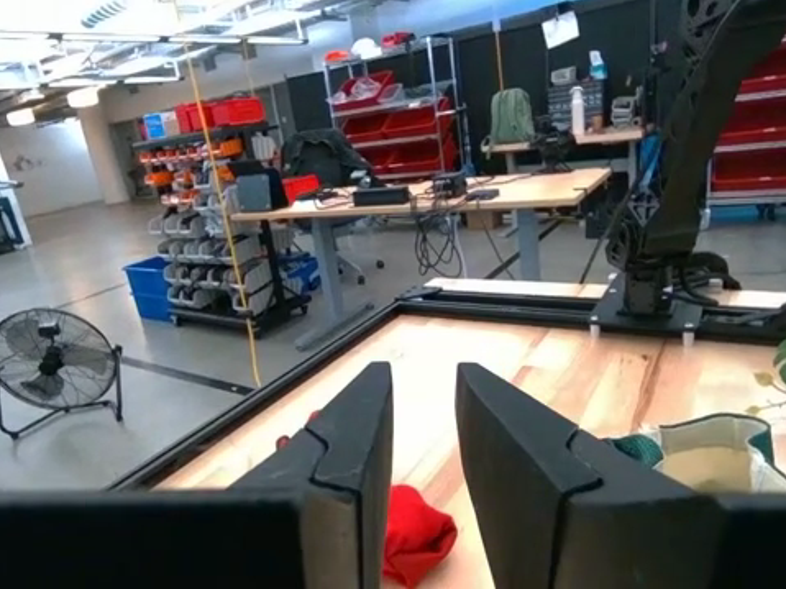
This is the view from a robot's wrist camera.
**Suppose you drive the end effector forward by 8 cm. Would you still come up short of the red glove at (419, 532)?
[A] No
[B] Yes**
B

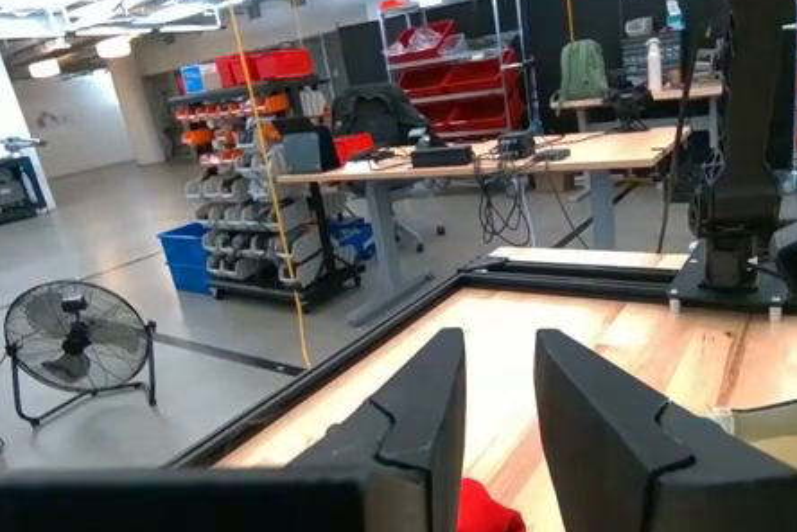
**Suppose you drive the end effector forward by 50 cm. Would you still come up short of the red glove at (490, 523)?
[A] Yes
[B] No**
B

